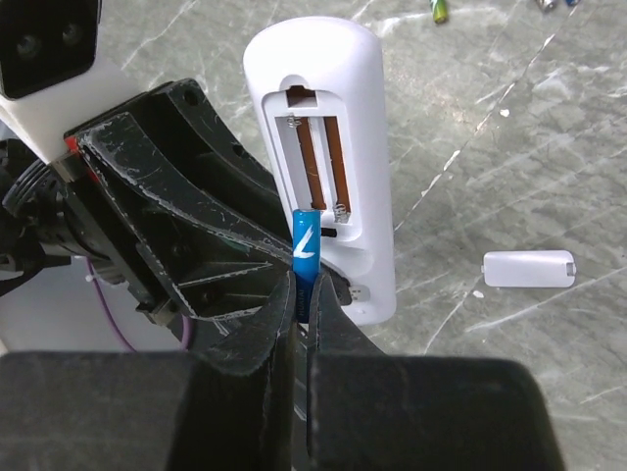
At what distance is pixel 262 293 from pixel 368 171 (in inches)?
3.27

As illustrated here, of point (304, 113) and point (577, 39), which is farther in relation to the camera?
point (577, 39)

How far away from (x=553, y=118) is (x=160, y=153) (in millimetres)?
272

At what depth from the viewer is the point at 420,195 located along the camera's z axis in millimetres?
322

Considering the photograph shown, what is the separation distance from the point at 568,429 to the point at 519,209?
0.171 m

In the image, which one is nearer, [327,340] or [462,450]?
[462,450]

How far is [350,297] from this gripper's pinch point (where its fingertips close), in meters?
0.029

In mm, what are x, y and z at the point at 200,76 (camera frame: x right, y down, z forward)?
(-126, -165, 403)

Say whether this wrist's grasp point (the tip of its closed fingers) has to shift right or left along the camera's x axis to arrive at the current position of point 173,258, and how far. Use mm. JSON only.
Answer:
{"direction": "left", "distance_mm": 61}

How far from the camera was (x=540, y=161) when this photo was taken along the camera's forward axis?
0.285m

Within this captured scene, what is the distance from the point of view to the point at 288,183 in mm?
143

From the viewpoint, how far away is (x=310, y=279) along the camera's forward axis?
142 mm

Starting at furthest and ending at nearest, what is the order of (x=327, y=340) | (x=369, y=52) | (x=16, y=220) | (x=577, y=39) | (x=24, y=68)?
1. (x=577, y=39)
2. (x=16, y=220)
3. (x=24, y=68)
4. (x=369, y=52)
5. (x=327, y=340)

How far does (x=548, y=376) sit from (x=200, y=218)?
11.30 inches

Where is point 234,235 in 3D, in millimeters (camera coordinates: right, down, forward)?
(-35, 1, 159)

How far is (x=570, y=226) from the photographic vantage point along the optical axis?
28.1cm

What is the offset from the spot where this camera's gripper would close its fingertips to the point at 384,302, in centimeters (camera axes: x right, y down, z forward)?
(3.5, 1.4, 3.1)

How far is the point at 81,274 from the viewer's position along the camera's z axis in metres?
0.495

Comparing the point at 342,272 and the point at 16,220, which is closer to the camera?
the point at 342,272

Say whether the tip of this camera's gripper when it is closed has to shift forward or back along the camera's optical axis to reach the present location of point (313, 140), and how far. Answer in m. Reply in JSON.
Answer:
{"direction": "back", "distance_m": 0.018}

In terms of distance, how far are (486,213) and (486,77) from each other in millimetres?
105

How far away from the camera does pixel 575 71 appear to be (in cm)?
27.3

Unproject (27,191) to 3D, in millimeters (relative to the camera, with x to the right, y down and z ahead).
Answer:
(-148, -21, 193)

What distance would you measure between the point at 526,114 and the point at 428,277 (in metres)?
0.146

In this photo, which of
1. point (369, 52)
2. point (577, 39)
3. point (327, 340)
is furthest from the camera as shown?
point (577, 39)

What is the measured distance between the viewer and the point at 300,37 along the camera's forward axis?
0.363 feet

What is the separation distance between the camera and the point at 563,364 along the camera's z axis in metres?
0.289
